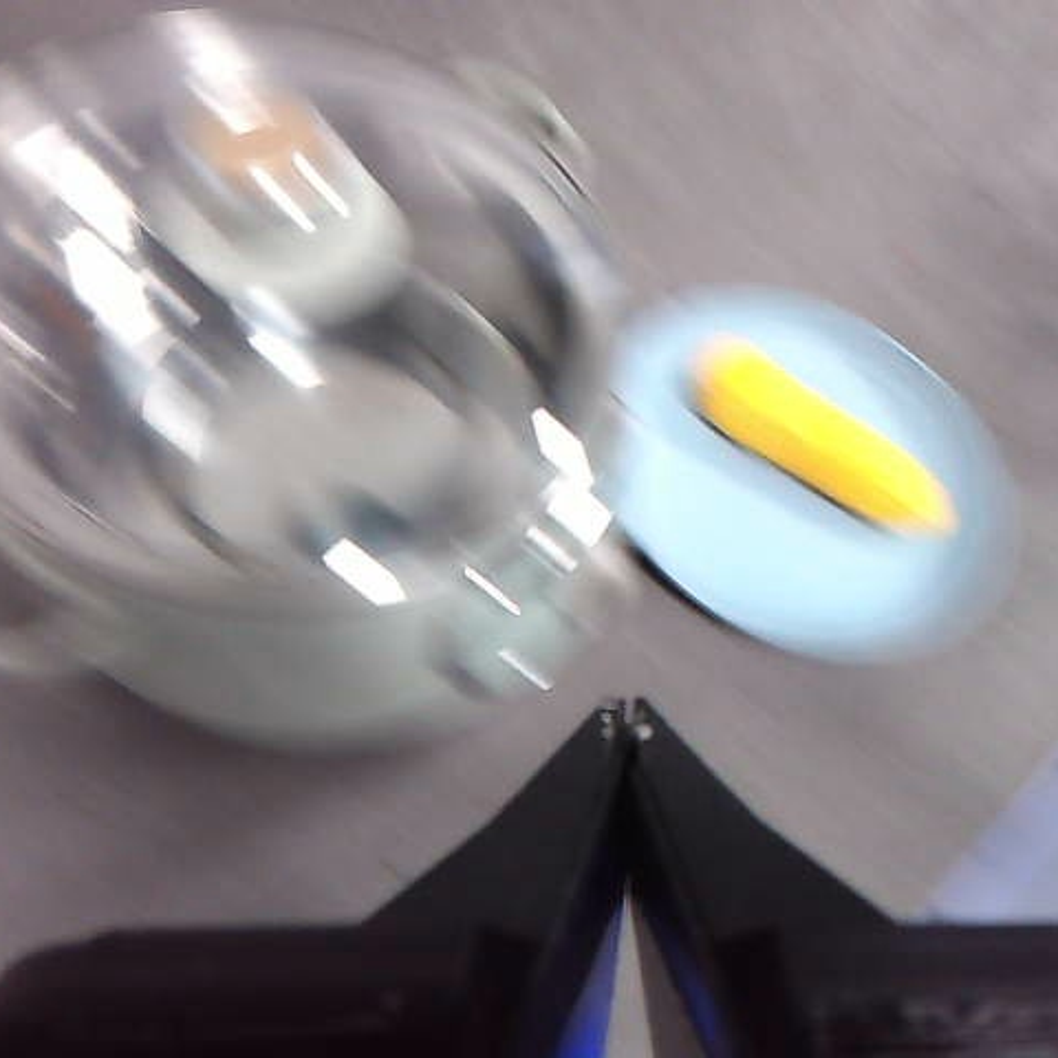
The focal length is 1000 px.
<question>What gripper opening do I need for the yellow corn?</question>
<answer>~4.1 cm</answer>
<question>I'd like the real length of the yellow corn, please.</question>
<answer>~15.2 cm</answer>
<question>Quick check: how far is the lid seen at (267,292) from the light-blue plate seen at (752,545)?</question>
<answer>~25.8 cm</answer>
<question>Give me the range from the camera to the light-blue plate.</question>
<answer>~49.0 cm</answer>
